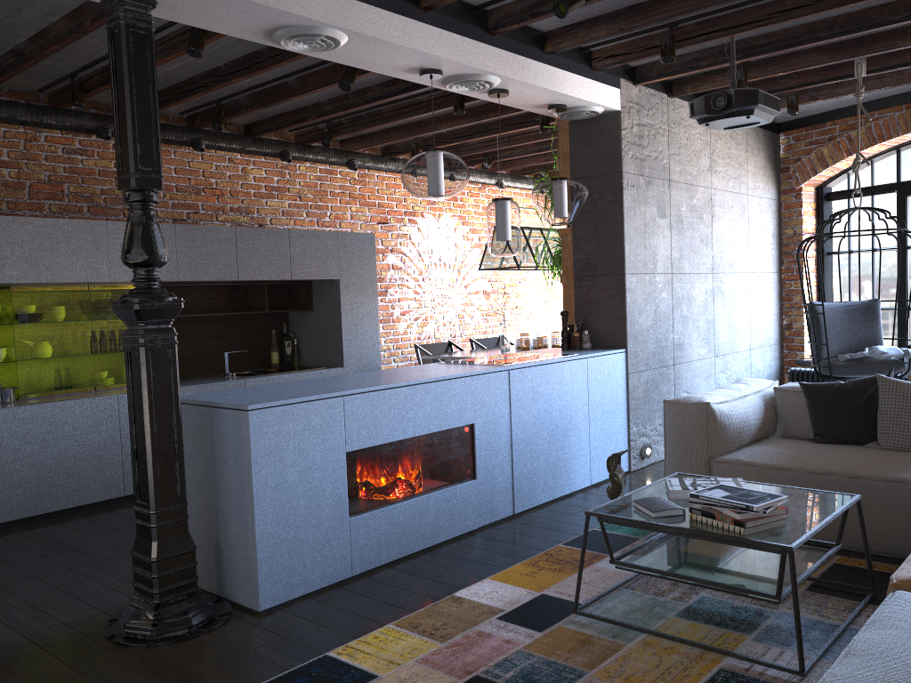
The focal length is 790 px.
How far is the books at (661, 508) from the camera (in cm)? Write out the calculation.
Edge pixels: (633, 501), (684, 514)
Real size: about 19.6 cm
Size in the image = sqrt((684 - 633)^2 + (514 - 501)^2) = 53 px
Depth = focal length * real size / size in the image = 790 * 19.6 / 53 = 292.2 cm
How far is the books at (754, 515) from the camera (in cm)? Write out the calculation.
Edge pixels: (712, 510), (788, 508)
Real size: about 26.4 cm
Size in the image = sqrt((788 - 712)^2 + (510 - 508)^2) = 76 px
Depth = focal length * real size / size in the image = 790 * 26.4 / 76 = 274.4 cm
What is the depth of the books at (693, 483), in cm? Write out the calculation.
Edge pixels: (666, 487), (747, 484)
Real size: about 32.5 cm
Size in the image = sqrt((747 - 666)^2 + (487 - 484)^2) = 81 px
Depth = focal length * real size / size in the image = 790 * 32.5 / 81 = 317.0 cm
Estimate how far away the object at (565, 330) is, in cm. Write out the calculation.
Edge pixels: (565, 310), (566, 349)
Real size: about 27.2 cm
Size in the image = sqrt((566 - 565)^2 + (349 - 310)^2) = 39 px
Depth = focal length * real size / size in the image = 790 * 27.2 / 39 = 551.0 cm
